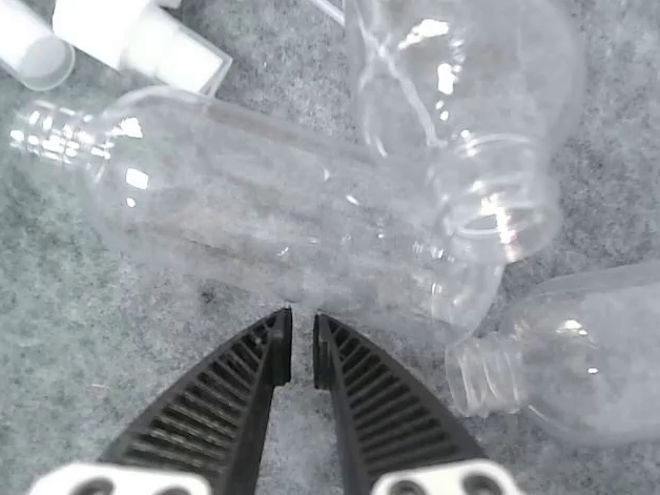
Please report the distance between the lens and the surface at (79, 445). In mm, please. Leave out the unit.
134

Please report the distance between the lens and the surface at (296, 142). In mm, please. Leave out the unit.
149

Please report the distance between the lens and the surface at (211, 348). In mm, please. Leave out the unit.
142

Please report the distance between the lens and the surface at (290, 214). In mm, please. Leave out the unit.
145

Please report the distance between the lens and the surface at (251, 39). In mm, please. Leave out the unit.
153

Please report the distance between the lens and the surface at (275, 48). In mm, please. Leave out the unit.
153

